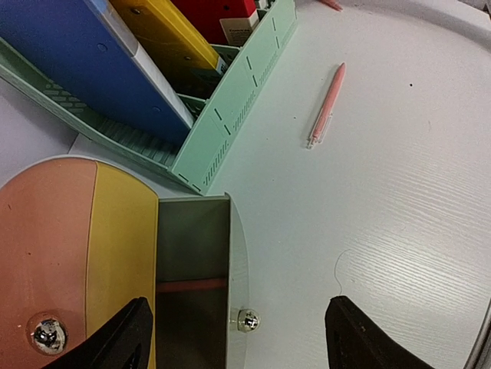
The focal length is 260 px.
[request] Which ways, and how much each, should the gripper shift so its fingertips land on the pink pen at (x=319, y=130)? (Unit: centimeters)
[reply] right by 10.0, then up by 1.1, then forward by 24.3
